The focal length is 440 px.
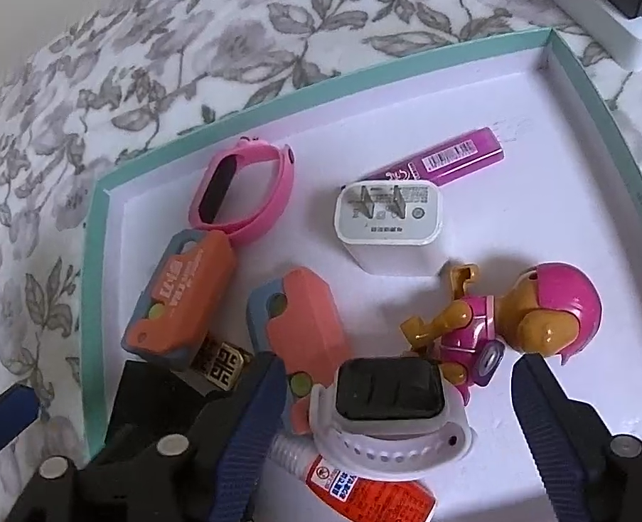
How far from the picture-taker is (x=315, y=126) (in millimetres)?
243

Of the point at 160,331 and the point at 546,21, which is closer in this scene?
the point at 160,331

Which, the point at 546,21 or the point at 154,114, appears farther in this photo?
the point at 154,114

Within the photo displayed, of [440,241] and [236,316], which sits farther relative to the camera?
[236,316]

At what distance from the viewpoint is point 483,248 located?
0.191 metres

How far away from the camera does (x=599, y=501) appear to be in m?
0.057

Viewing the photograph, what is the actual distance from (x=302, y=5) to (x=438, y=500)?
33.0 centimetres

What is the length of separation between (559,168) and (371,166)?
9.7 cm

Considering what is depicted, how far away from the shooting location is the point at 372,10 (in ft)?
0.877

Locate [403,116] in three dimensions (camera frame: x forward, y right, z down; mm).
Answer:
(228, 44, -79)

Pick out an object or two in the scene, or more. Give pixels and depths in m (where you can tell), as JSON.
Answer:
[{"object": "red-and-white tube", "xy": [376, 501], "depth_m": 0.155}, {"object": "shallow teal-rimmed tray", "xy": [576, 187], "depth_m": 0.183}, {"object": "pink watch band", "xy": [244, 195]}, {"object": "white smartwatch", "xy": [390, 412], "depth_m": 0.136}, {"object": "purple tube", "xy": [443, 163], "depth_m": 0.199}, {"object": "white plug", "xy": [390, 227], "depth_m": 0.165}]

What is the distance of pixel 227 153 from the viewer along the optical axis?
23.8 cm

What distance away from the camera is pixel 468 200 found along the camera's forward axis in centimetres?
20.1

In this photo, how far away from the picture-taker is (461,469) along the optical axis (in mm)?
165

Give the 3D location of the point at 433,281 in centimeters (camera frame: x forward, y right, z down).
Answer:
(19.5, 5.1, 0.9)

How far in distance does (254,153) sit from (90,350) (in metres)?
0.149

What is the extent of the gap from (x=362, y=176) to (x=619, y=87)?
0.521 ft

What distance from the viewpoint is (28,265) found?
0.314m
